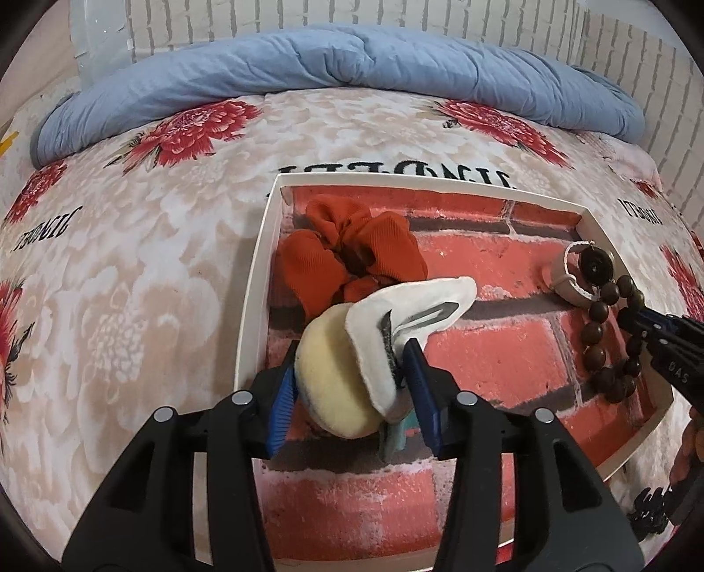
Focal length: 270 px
The estimated depth of the point at (x=335, y=113) from the camera is 356 mm.
From the viewpoint of this photo, the point at (x=235, y=219) is 206 mm away.
The direct distance between the point at (x=437, y=253) and the point at (x=508, y=374) works out to 99 mm.
